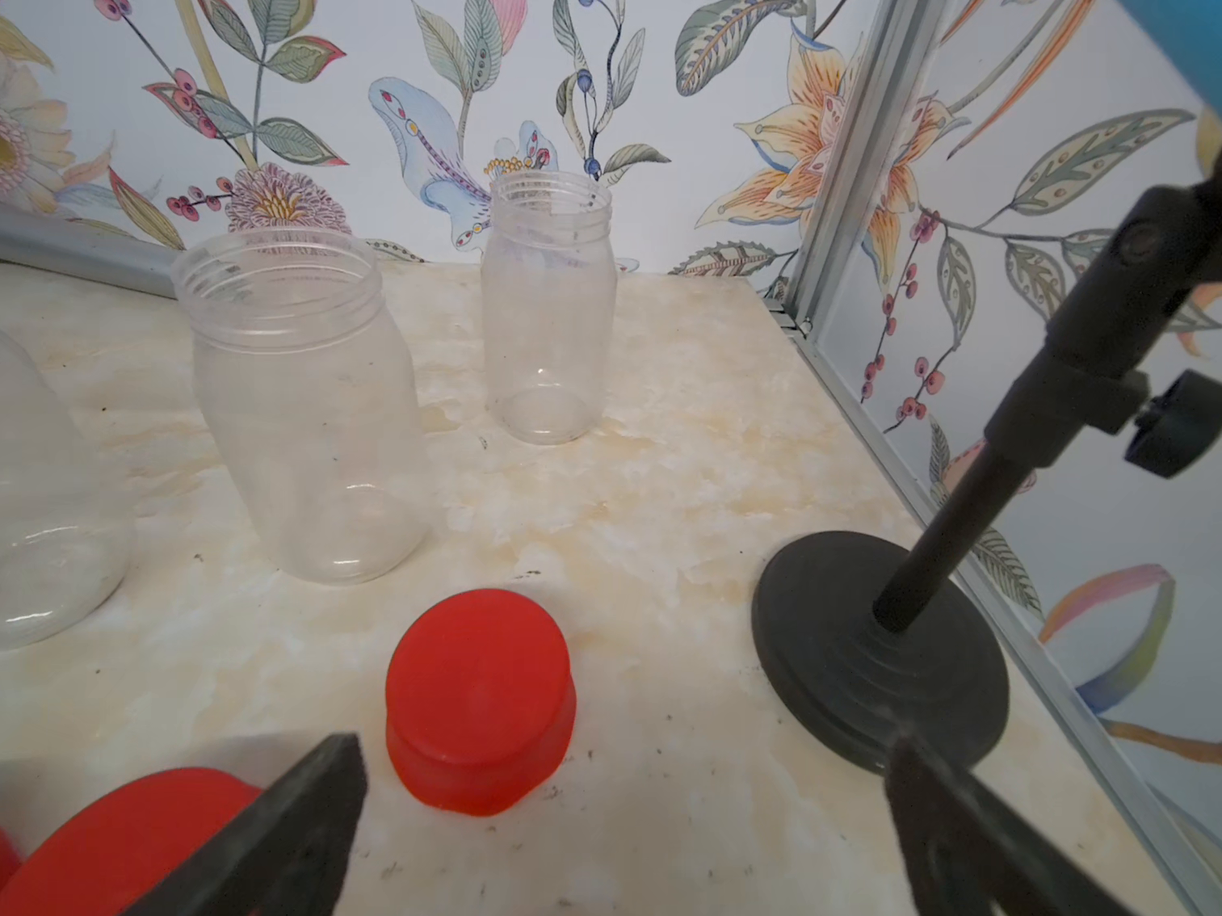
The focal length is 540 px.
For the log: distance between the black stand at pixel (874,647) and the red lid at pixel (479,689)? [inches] about 6.7 inches
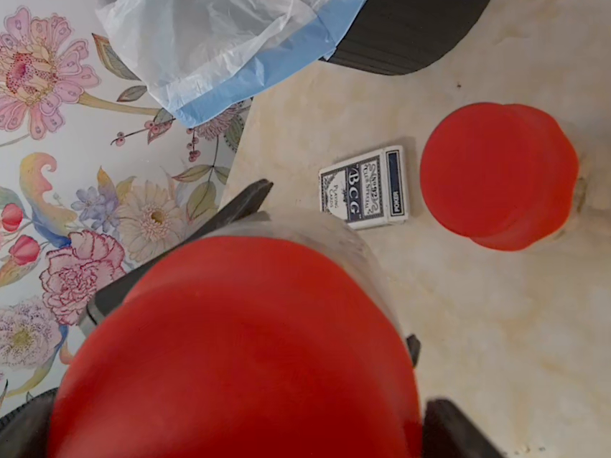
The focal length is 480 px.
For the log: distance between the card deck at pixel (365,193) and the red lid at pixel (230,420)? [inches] about 15.7 inches
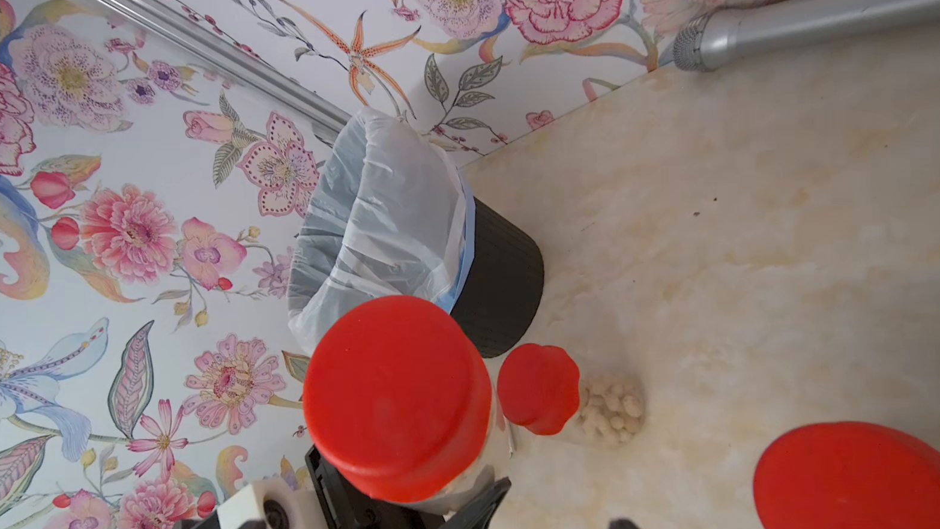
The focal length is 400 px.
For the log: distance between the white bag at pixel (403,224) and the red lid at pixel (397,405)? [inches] about 10.3 inches
